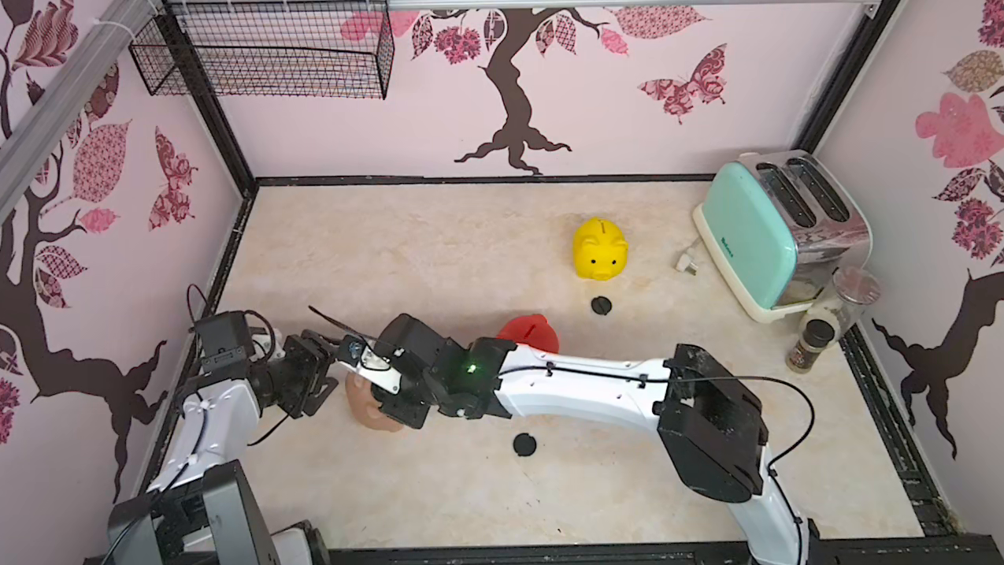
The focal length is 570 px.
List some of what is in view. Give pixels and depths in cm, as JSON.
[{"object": "glass spice jar", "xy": [850, 290], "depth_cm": 87.6}, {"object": "yellow piggy bank", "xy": [601, 253], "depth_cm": 101.8}, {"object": "black wire basket", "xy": [346, 55], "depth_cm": 84.3}, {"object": "mint green toaster", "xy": [776, 230], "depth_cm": 92.2}]
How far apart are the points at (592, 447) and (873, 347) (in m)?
0.571
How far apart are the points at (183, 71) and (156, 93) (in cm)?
17.3
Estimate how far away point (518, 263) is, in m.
1.090
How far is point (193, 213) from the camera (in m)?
1.062
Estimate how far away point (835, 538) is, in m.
0.793
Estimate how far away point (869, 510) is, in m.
0.816
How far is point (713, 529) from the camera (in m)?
0.806
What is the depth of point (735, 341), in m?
1.015
